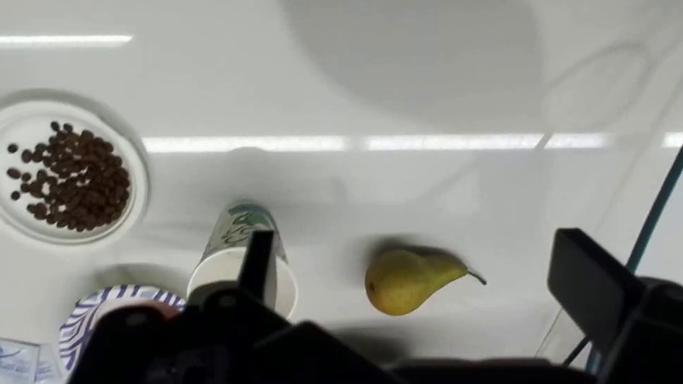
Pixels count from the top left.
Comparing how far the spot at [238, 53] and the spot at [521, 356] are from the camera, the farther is the spot at [521, 356].
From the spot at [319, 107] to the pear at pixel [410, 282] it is 18.6 cm.
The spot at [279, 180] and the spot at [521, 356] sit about 37.4 cm from each other.
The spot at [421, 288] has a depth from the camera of 49.8 cm.
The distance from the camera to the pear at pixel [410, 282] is 49.2 cm.
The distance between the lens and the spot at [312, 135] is 47.2 cm.
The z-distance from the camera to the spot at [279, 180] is 48.6 cm.
